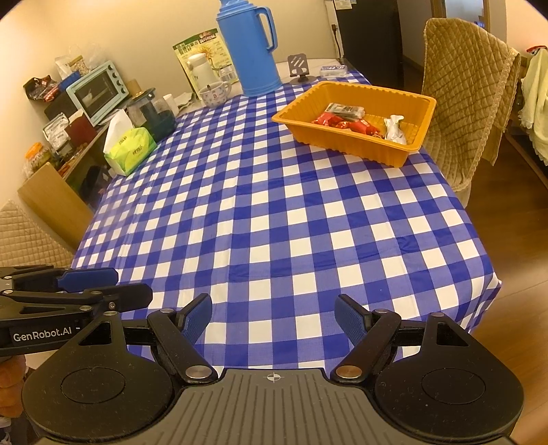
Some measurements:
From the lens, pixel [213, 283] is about 0.342 meters away.
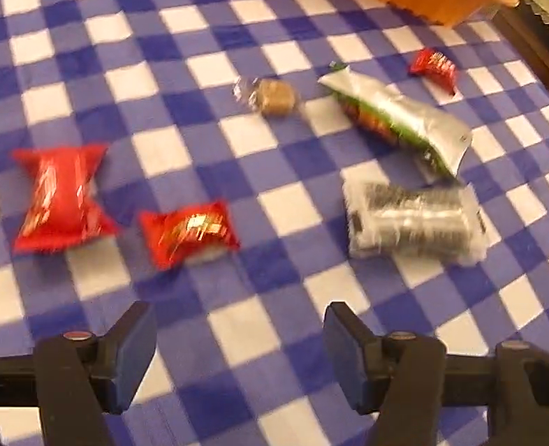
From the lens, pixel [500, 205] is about 0.337 meters away.
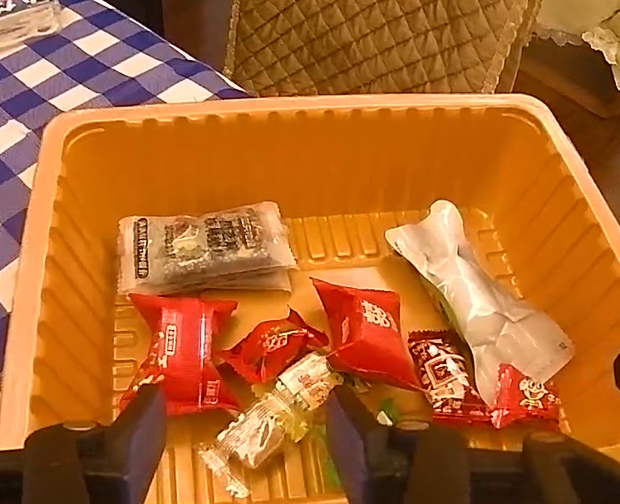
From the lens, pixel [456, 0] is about 0.669 meters away.
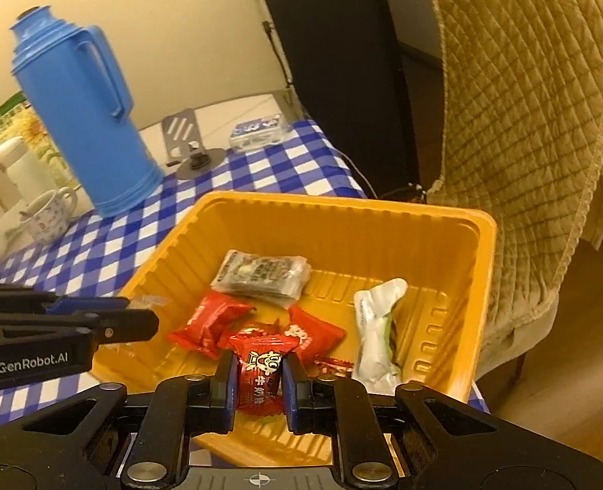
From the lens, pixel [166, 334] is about 0.323 meters away.
